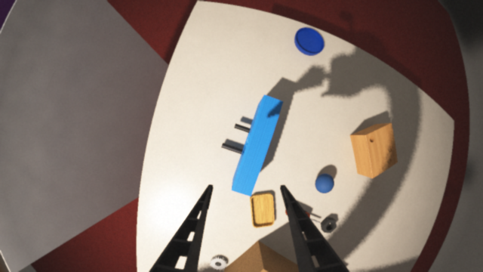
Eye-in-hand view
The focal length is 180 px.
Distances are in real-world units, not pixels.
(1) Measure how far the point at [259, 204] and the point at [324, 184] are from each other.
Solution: 5 in
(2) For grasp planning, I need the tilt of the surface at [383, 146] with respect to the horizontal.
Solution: 1°
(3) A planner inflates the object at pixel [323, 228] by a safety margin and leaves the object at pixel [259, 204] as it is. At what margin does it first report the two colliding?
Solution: 4 in
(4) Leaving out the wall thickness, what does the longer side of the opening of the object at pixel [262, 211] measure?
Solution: 3 in
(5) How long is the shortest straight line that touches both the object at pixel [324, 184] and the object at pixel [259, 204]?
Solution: 3 in
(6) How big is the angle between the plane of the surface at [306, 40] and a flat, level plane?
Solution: 0°
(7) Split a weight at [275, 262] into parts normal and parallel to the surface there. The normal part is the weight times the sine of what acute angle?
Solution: 0°
